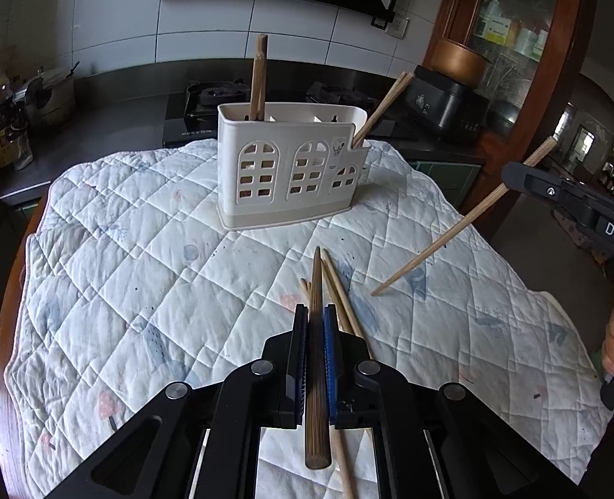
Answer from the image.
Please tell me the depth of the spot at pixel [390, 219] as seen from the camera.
The camera is 41.9 centimetres from the spot at pixel [390, 219].

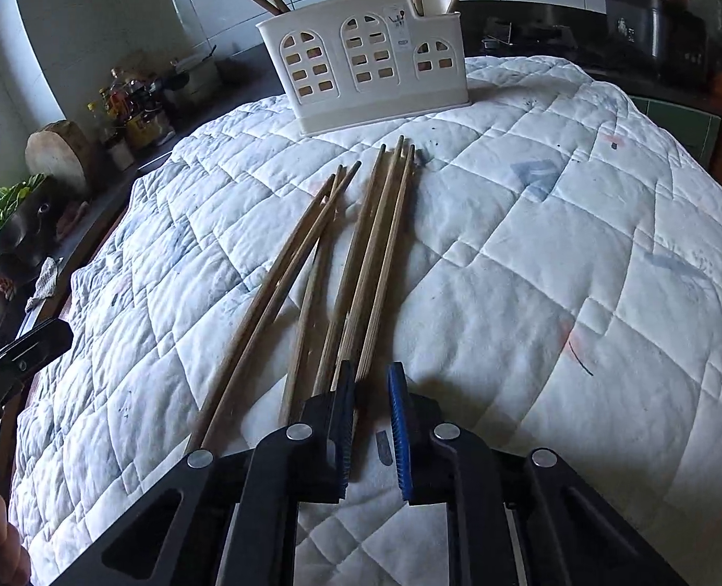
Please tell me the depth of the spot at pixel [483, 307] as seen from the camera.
The camera is 14.4 centimetres from the spot at pixel [483, 307].

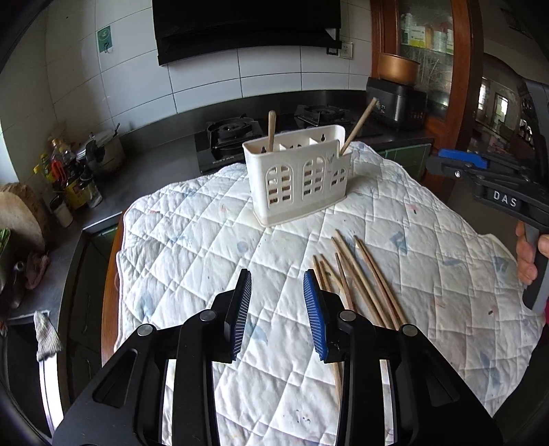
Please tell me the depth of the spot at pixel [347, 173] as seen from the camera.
The camera is 39.0 centimetres from the spot at pixel [347, 173].

